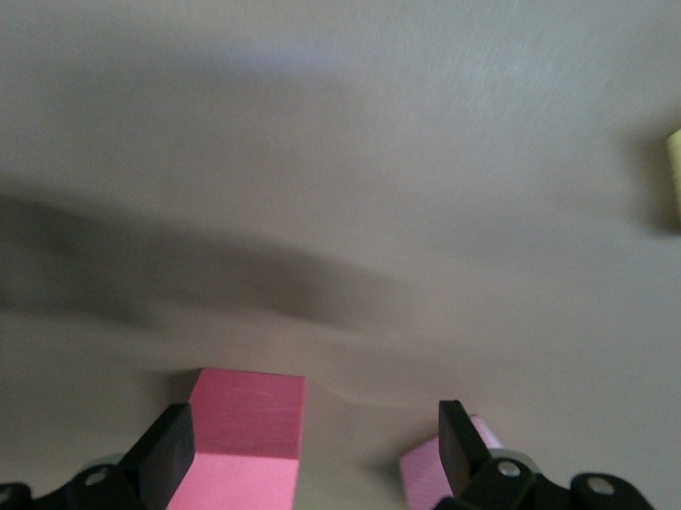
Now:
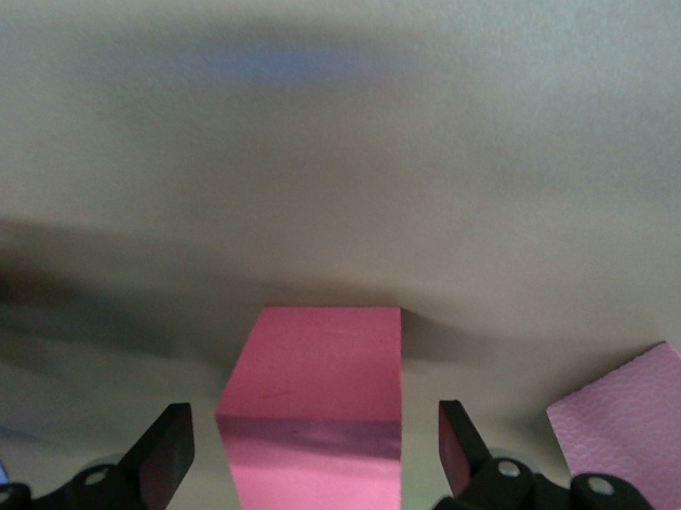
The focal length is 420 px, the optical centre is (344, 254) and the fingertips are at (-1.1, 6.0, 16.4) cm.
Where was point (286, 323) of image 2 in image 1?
[220, 383]
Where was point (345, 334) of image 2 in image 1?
[263, 394]
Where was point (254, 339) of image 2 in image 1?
[196, 394]
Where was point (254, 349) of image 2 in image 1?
[196, 401]
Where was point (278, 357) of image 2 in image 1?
[214, 408]
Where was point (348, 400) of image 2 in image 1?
[262, 447]
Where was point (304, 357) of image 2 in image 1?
[233, 410]
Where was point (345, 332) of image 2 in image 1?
[263, 393]
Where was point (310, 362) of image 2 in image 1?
[237, 414]
